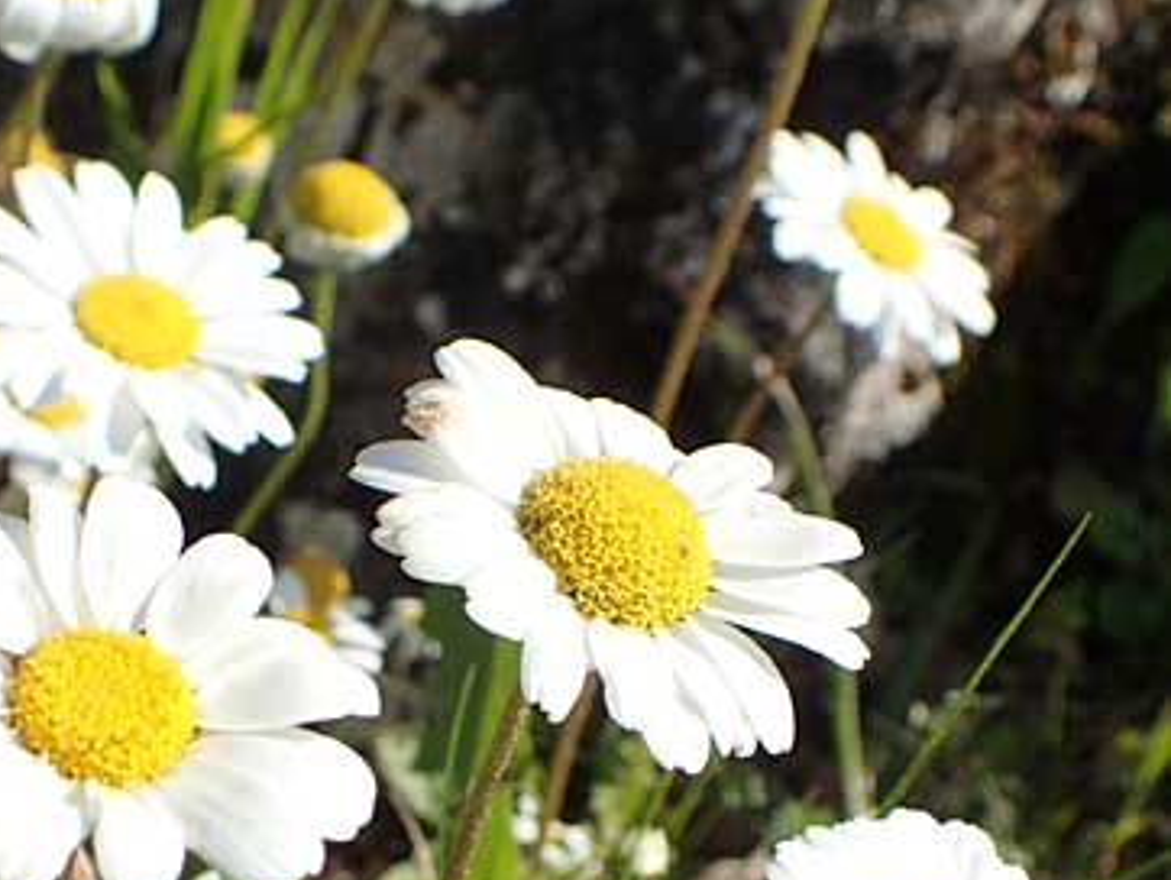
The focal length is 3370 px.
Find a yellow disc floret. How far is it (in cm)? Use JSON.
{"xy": [619, 541], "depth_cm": 21.2}
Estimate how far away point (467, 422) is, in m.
0.214
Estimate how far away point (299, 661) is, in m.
0.204
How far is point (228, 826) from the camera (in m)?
0.196
